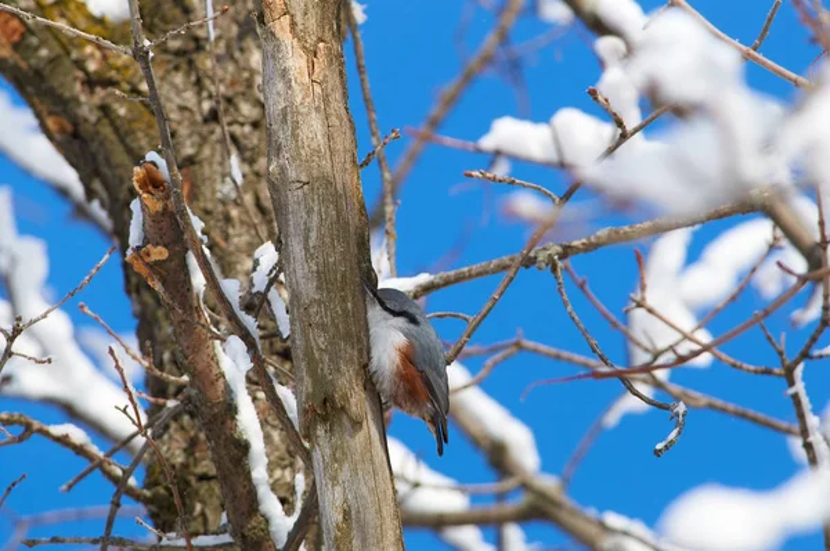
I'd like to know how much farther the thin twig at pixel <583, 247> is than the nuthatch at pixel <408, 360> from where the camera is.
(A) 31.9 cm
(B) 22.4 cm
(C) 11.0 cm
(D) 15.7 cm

(D)

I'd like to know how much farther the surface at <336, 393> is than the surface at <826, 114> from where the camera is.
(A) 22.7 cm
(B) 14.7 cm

(A)

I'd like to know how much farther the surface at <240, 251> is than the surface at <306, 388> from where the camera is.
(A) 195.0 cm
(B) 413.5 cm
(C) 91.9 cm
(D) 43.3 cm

(D)

